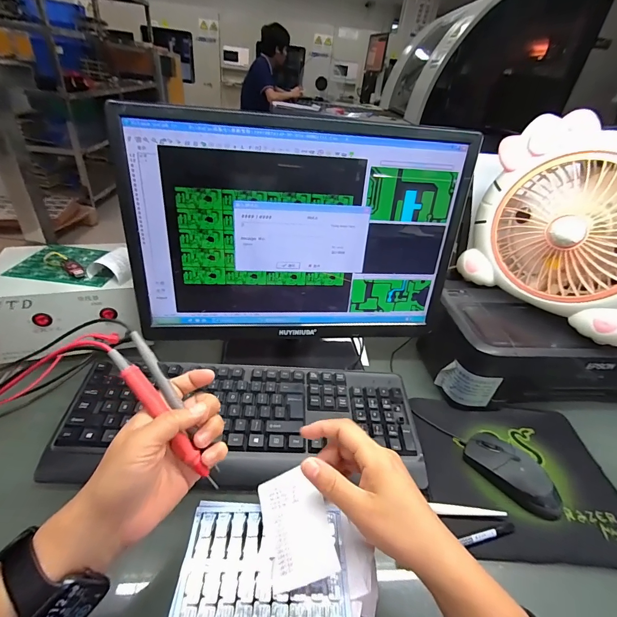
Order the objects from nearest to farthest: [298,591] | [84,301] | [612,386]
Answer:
1. [298,591]
2. [84,301]
3. [612,386]

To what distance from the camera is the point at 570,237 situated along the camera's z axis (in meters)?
0.450

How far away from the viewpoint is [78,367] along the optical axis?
471mm

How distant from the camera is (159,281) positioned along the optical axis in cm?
45.2

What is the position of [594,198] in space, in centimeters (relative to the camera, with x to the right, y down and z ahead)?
(44.3, -17.1, 52.5)

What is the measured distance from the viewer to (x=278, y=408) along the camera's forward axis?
439 mm

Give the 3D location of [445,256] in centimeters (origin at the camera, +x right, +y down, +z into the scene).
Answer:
(20.1, -7.6, 49.7)

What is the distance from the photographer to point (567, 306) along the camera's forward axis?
48.3 centimetres

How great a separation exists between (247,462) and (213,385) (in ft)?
0.354

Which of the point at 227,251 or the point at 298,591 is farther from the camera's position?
the point at 227,251

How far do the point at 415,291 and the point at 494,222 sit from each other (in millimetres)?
167

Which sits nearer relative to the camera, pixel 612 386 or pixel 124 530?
pixel 124 530

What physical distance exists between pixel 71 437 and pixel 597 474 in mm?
660

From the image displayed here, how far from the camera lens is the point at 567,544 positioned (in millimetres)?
385

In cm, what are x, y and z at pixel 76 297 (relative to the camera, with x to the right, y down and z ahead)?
(-32.4, -1.5, 47.2)

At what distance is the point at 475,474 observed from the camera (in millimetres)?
439

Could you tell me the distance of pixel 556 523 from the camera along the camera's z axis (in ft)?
1.291

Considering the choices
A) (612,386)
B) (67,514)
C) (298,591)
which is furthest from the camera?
(612,386)

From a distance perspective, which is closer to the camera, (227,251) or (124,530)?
(124,530)

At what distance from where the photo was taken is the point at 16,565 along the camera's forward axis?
0.218m

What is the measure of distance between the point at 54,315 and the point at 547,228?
2.270 ft

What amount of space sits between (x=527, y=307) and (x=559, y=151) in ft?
0.760

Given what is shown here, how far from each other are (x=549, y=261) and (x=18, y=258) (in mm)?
793
